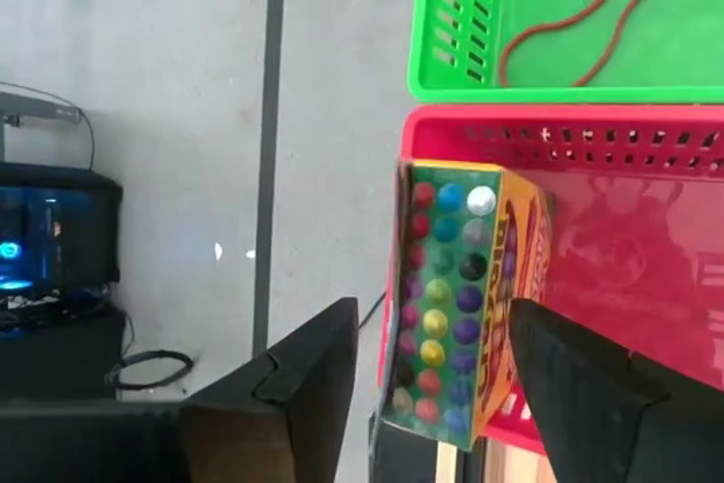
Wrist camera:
### Which half of the photo, right or left, would you crop off to get rid of the part of the green basket located at 708,51?
right

### Does moving the green basket located at 708,51 to the image centre require decreasing its x-coordinate?
yes

### If you stood behind the camera looking the way it points, which hand would be on the side of the red basket located at 684,183: right or left?
right

